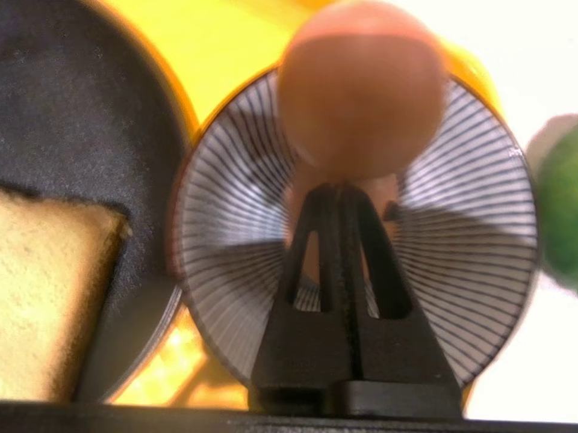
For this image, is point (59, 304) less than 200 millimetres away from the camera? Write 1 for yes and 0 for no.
1
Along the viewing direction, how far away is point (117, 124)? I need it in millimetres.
148 millimetres
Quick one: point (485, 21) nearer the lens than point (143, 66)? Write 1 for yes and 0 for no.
0
